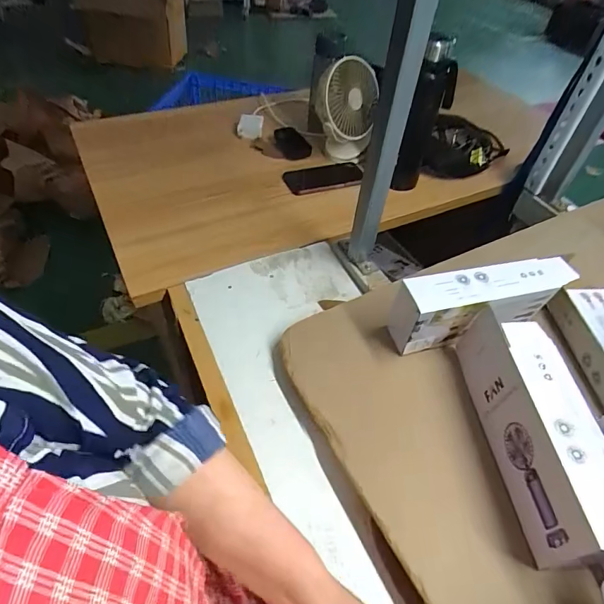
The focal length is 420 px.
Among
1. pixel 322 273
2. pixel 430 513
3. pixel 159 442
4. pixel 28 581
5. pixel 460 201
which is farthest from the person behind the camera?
pixel 460 201

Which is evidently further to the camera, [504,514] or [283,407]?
[283,407]

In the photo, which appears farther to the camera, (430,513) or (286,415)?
(286,415)

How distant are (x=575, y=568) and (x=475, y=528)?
0.088 metres

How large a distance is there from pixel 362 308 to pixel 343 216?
0.767ft

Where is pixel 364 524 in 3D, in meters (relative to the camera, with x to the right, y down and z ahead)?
(0.065, 0.231, 0.430)

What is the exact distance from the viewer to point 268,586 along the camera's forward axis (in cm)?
31.2

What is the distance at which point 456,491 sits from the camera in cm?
44.2

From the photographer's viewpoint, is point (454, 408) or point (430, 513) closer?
point (430, 513)

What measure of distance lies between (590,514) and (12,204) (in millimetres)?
2575

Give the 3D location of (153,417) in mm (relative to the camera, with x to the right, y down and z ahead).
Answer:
(-114, 89, 320)

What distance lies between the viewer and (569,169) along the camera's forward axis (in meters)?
0.738

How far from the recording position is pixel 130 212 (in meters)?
0.778

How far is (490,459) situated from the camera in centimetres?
46.5

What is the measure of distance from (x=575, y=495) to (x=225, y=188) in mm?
694

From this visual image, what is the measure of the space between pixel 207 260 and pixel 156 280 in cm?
8.5

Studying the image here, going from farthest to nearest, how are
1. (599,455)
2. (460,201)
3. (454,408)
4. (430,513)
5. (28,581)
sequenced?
(460,201) > (454,408) > (430,513) > (599,455) > (28,581)

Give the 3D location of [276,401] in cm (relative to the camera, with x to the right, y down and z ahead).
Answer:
(-3.2, 12.5, 52.2)

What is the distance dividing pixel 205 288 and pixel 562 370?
47.2 cm

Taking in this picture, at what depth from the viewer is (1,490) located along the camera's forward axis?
17.3 cm

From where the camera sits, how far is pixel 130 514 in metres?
0.224

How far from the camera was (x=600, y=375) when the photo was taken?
50.6 centimetres

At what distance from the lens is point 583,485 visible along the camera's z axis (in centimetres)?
35.1
